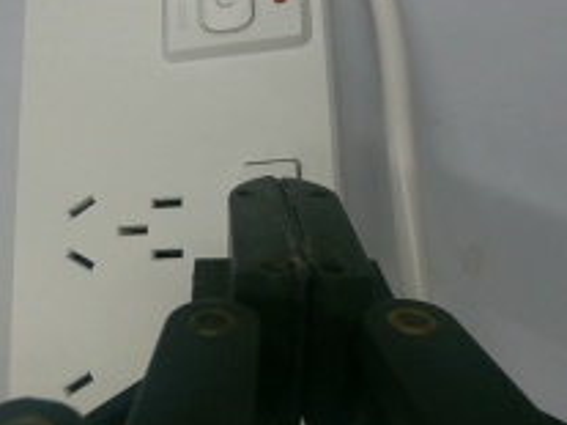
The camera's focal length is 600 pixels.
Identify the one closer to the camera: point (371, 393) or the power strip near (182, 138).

Of point (371, 393) and the power strip near (182, 138), the shallower in depth is point (371, 393).

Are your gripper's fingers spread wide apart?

No, the fingers are closed together.

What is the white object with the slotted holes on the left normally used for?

Supplying power to plugged-in devices

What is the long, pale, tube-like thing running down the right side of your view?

A white cable

